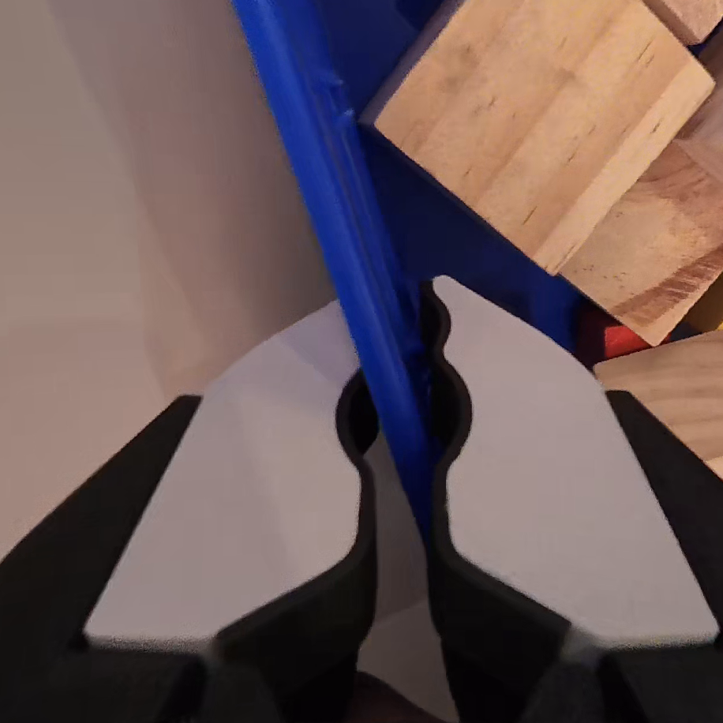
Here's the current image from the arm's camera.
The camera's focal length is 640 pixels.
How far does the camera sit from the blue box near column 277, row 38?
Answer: approx. 2.9in
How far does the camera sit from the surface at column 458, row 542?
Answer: approx. 2.9in
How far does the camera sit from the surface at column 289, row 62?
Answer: approx. 3.0in
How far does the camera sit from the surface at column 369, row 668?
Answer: approx. 9.3in
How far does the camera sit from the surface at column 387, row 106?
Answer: approx. 4.6in
